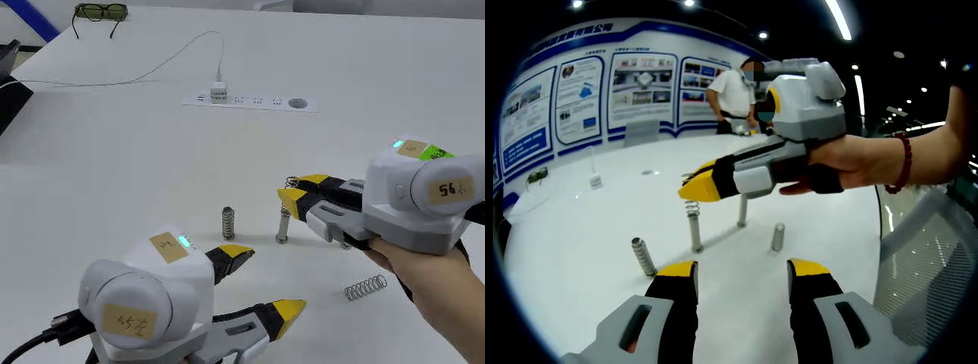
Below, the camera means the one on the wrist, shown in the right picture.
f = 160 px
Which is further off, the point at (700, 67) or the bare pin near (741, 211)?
the point at (700, 67)
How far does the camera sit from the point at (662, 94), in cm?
175.8 centimetres
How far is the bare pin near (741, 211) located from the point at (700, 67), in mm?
2607 millimetres
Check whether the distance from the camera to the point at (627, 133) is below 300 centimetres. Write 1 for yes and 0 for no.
1
